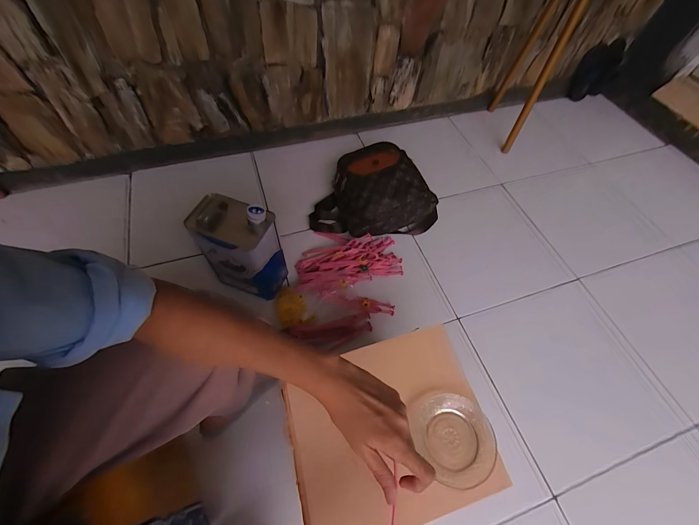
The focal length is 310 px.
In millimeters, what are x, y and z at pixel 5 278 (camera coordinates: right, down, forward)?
(-218, 10, 196)

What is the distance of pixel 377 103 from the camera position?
3.573ft

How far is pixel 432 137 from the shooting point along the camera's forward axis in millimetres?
1208

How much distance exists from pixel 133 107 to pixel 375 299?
0.841 metres

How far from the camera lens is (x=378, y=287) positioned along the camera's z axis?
32.20 inches

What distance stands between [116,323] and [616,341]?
1.052 meters

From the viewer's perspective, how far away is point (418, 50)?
0.991 meters

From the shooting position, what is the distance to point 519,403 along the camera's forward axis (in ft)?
2.494

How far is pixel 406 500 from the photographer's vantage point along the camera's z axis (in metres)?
0.395

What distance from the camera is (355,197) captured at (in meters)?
0.840

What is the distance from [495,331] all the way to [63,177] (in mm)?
1317

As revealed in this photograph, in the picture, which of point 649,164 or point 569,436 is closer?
point 569,436

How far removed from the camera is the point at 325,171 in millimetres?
1145

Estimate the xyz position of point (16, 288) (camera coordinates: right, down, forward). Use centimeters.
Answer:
(-21.5, 1.7, 20.0)

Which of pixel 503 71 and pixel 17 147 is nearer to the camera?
pixel 17 147

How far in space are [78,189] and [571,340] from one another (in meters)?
1.500

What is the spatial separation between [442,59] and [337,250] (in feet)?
2.502

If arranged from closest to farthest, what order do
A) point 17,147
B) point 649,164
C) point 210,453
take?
point 210,453 → point 17,147 → point 649,164

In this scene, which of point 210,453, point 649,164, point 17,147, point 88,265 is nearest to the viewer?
point 88,265

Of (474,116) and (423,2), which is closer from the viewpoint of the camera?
(423,2)

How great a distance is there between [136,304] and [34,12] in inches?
32.40

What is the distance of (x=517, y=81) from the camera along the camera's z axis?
1190 mm

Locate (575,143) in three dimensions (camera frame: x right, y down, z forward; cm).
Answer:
(86.1, -45.4, 118.2)
